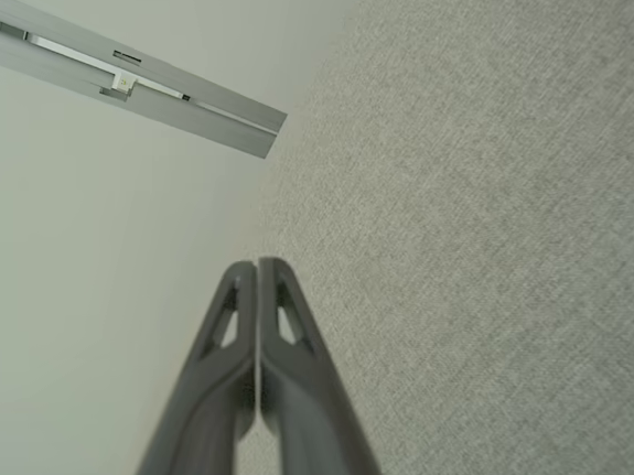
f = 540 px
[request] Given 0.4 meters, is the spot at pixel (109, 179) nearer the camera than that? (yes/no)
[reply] no
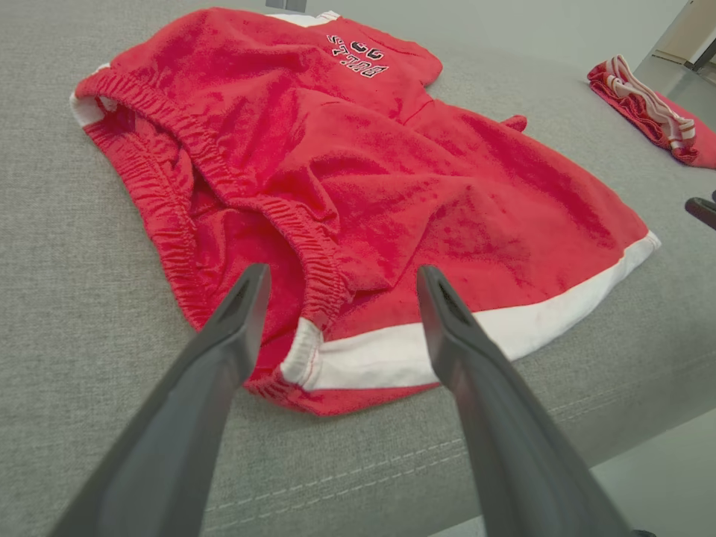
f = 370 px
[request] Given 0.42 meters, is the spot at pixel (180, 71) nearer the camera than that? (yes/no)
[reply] yes
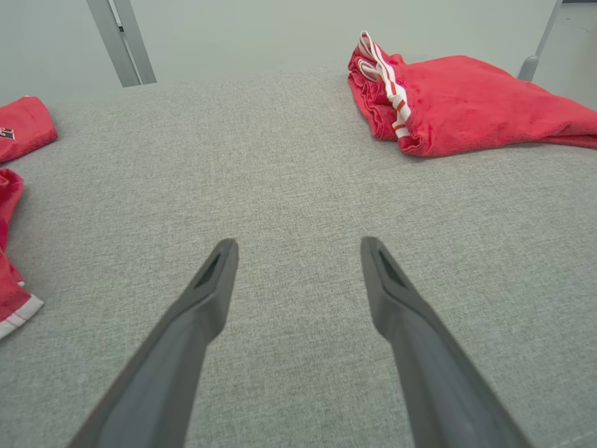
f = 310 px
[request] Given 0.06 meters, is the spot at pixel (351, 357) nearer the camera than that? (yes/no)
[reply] no
